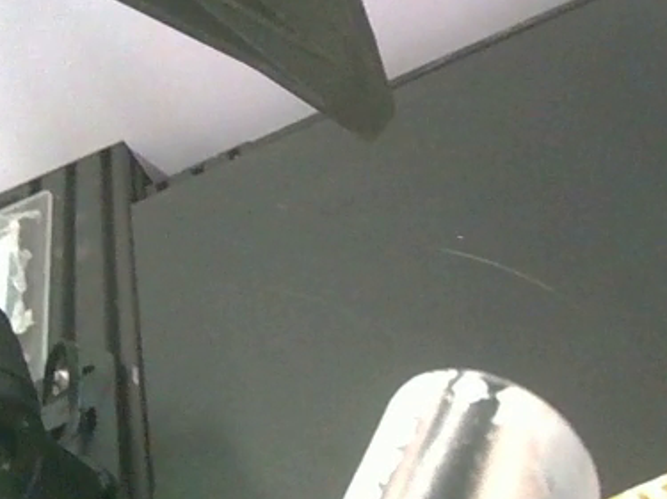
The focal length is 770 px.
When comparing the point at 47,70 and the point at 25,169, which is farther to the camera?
the point at 25,169

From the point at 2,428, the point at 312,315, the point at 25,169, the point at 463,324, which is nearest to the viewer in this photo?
the point at 2,428

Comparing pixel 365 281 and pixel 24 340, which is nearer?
pixel 365 281

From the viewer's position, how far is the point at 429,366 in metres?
0.39

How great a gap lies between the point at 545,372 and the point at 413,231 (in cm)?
12.5

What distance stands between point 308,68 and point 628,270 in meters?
0.27

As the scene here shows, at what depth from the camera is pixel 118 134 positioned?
61.3cm

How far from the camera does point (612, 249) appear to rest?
39.0 centimetres

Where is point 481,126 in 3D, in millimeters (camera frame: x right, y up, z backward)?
(96, 79, -488)

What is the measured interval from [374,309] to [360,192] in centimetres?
9.5

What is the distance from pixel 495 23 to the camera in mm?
597

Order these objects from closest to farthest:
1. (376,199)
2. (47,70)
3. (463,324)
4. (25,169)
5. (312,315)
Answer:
(463,324)
(312,315)
(376,199)
(47,70)
(25,169)

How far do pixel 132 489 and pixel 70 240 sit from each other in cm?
21.8

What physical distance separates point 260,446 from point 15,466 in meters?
0.12

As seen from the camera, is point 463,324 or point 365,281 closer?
point 463,324

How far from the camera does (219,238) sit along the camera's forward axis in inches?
19.85

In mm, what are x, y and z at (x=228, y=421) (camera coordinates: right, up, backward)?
(-53, -89, -408)

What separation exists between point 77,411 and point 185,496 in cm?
8.3

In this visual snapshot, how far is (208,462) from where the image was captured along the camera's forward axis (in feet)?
1.30

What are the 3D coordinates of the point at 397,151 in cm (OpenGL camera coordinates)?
(4.3, 6.4, -50.1)

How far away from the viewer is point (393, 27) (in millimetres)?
583

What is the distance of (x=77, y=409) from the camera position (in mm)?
430

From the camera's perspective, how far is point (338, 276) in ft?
1.47
